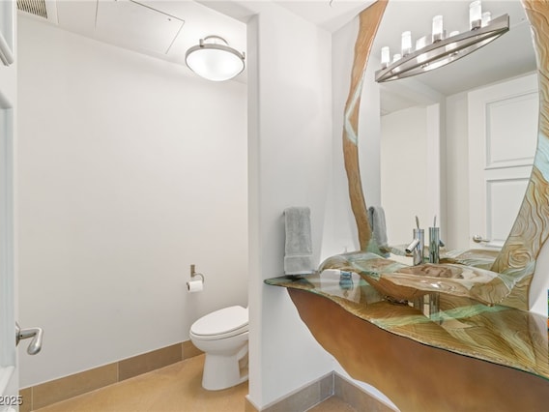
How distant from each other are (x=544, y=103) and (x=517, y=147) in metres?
0.16

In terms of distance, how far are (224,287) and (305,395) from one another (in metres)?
1.17

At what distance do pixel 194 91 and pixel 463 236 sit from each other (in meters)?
2.26

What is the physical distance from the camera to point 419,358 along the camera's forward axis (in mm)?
1030

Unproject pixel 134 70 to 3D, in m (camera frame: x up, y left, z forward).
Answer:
(1.06, 1.08, 2.14)

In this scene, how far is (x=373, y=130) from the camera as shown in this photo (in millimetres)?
1591

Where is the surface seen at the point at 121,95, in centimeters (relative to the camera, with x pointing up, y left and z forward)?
(84, 116, 208)

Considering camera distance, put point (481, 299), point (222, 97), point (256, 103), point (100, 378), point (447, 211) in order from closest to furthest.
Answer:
point (481, 299) < point (447, 211) < point (256, 103) < point (100, 378) < point (222, 97)

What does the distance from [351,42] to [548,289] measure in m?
1.59

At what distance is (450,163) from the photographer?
126 cm

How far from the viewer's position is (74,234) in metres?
1.89

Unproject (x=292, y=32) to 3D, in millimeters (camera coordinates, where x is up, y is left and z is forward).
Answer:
(1039, -109, 1635)

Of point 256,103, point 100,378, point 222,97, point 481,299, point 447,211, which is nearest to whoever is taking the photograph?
point 481,299

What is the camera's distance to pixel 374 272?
1.32m

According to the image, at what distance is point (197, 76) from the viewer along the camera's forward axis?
2.43 meters

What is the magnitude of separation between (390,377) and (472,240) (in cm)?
69

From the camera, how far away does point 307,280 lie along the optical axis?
4.92ft

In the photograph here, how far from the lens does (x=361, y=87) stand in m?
1.63

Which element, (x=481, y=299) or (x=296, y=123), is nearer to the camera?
(x=481, y=299)

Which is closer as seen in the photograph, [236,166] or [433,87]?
[433,87]

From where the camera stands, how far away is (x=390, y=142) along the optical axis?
4.94ft

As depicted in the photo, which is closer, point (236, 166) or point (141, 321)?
point (141, 321)

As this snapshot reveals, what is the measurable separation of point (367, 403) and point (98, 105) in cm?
266
